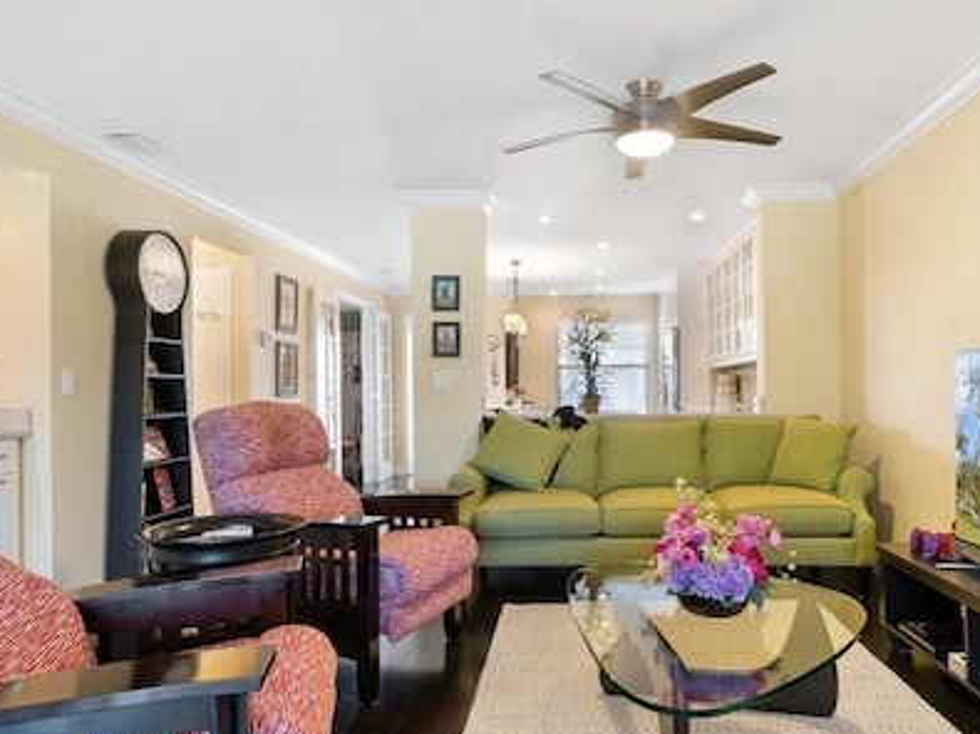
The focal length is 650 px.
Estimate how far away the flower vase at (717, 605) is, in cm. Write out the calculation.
Edge pixels: (678, 599), (748, 605)
True size ≈ 23.1 cm
Size in the image = √((748 − 678)² + (605 − 599)²) = 70 px
Distance from the camera = focal length × true size / size in the image = 650 × 23.1 / 70 = 214.5 cm
